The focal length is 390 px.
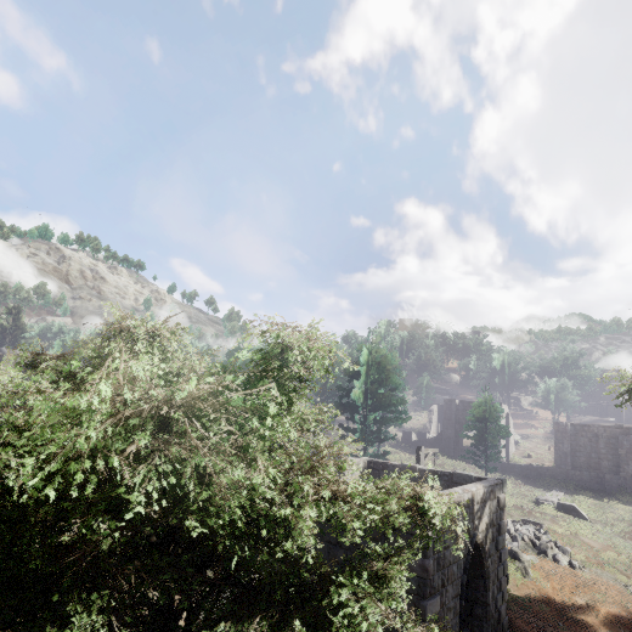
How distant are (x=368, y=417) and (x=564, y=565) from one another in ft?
43.6

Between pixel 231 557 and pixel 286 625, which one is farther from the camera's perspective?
pixel 231 557

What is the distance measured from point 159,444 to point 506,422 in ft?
154

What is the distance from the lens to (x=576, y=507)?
86.3ft

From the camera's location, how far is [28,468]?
7.99 ft

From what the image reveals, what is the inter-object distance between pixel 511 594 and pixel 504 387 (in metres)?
66.4

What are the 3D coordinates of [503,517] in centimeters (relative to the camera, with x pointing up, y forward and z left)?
(-687, 1248, -639)

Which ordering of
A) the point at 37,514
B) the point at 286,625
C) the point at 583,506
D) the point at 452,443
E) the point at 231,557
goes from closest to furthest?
1. the point at 37,514
2. the point at 286,625
3. the point at 231,557
4. the point at 583,506
5. the point at 452,443

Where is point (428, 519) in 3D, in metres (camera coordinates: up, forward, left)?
(-2.78, 5.03, -1.53)

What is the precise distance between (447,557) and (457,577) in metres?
0.89

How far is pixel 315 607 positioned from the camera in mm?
4784

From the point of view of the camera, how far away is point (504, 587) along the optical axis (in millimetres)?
11849

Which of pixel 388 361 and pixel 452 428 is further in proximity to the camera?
pixel 452 428

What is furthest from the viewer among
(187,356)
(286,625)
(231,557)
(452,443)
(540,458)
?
(540,458)

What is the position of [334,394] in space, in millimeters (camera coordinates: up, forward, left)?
(-9346, 44397, -2342)

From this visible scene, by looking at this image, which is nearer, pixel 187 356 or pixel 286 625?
pixel 286 625

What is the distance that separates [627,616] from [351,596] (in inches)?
653

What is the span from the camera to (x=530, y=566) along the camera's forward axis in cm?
1636

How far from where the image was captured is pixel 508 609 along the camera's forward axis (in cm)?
1311

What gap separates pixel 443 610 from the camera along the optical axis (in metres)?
8.76

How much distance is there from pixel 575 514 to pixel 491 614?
2071cm

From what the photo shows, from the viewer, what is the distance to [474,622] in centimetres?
1059

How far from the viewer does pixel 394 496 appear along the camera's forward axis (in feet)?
16.0
